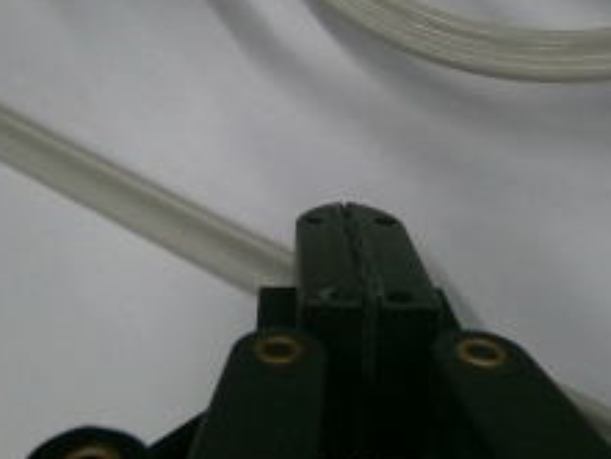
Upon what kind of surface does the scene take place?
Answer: A plain white surface
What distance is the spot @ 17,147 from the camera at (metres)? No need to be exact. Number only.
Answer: 0.13
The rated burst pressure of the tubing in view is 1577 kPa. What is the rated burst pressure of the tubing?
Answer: 1577 kPa
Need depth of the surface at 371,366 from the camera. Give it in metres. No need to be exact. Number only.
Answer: 0.07
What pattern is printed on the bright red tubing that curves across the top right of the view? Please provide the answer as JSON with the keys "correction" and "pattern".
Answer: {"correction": "The tubing at the top right is not bright red; it is a pale, greyish, translucent colour.", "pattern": null}
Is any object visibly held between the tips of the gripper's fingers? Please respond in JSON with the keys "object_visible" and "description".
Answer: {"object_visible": false, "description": "The fingertips are closed together, and no object can be seen between them."}
